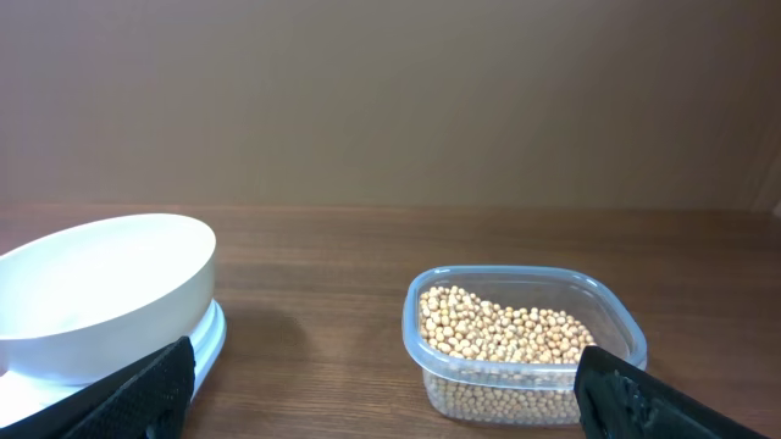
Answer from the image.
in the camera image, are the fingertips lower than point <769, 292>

Yes.

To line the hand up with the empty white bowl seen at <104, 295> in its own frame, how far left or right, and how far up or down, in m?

0.256 metres to the left, then 0.138 metres down.

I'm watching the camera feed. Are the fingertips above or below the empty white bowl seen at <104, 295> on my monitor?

Below.

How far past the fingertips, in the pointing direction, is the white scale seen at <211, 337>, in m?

0.187 metres.

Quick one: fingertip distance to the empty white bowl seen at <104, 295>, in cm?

36.4 centimetres.

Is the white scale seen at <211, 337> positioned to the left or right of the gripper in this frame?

Left.

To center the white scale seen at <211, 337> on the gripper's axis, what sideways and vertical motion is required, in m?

0.148 metres to the left, then 0.157 metres down.

